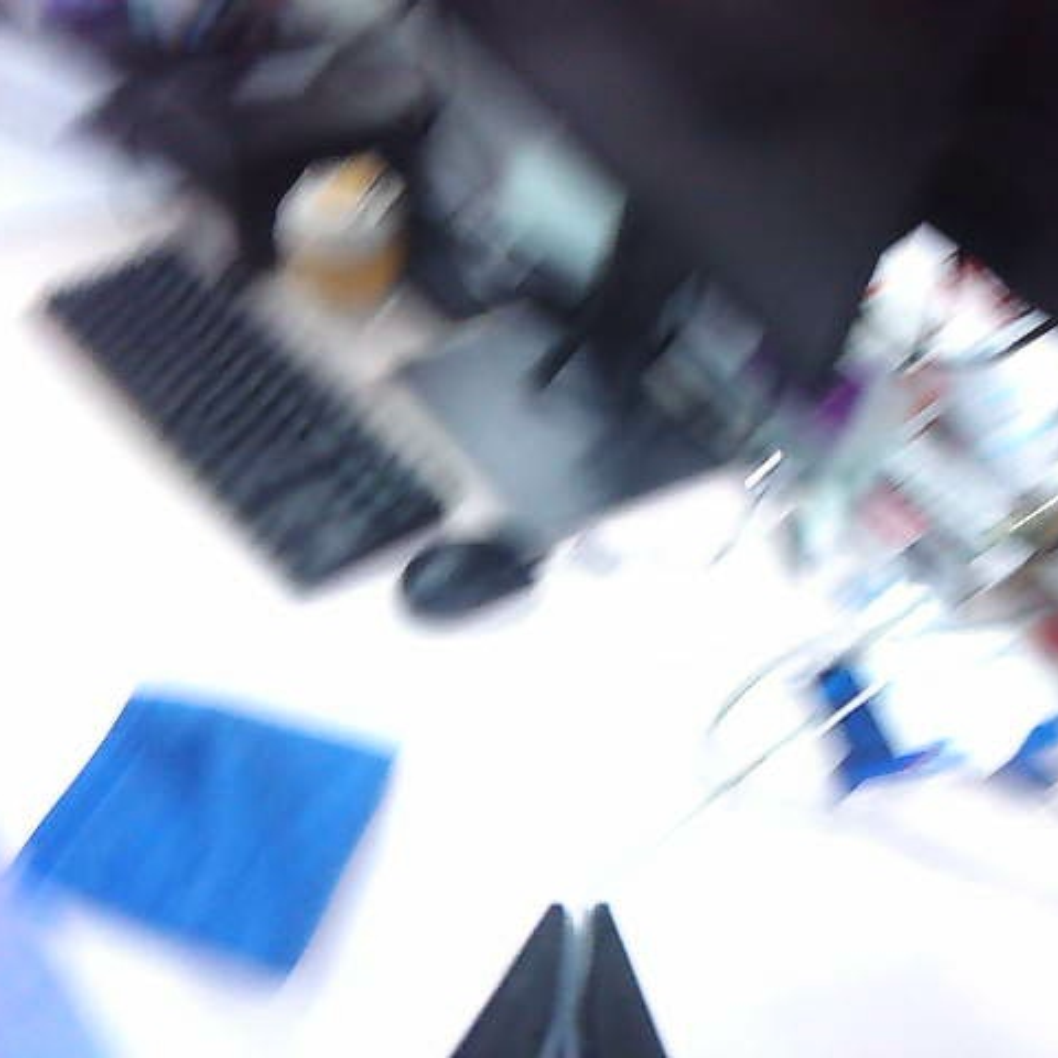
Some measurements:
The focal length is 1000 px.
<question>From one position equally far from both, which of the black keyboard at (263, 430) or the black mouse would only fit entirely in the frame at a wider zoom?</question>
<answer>the black keyboard</answer>
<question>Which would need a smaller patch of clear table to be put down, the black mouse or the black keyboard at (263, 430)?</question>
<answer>the black mouse</answer>
